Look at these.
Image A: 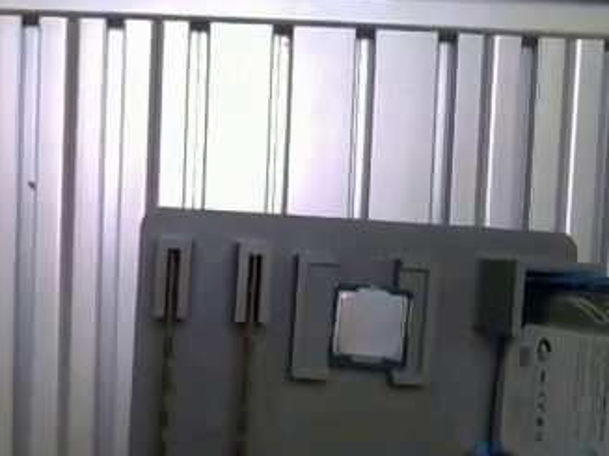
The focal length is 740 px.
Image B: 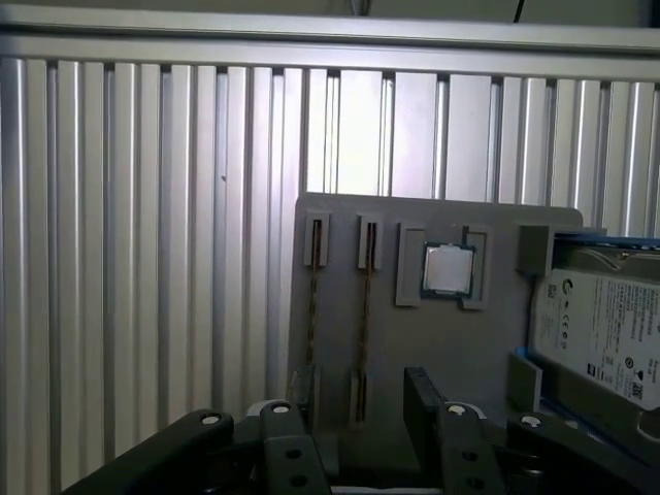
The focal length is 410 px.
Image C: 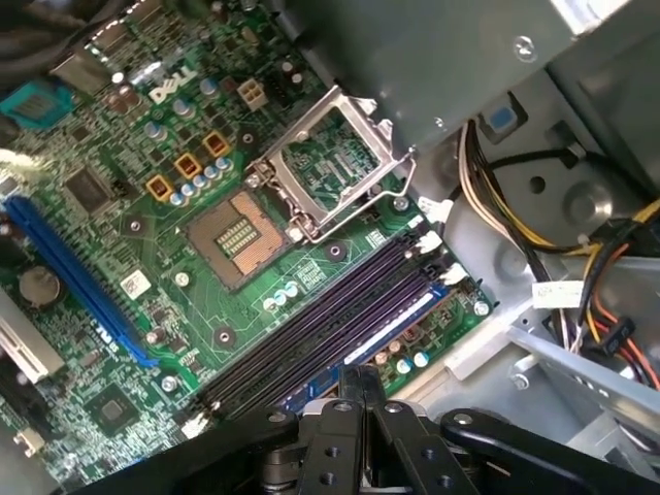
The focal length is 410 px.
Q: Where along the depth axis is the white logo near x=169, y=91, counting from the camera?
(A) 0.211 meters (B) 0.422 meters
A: (A)
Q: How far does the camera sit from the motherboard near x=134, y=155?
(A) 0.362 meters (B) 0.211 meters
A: (B)
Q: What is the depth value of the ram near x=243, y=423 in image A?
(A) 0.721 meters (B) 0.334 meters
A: (B)
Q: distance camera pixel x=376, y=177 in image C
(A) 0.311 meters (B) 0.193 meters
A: (B)
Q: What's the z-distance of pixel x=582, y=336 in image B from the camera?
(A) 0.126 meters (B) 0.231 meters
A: (B)
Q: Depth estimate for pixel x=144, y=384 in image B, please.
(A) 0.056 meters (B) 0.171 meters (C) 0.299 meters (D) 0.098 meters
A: (C)
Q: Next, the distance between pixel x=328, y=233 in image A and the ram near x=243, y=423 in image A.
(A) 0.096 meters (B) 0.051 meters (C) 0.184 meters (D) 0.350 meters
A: (A)
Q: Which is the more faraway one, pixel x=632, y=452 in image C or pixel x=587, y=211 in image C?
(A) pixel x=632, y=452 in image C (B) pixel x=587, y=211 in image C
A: (B)
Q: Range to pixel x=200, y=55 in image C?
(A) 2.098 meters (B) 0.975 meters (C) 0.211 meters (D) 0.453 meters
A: (C)
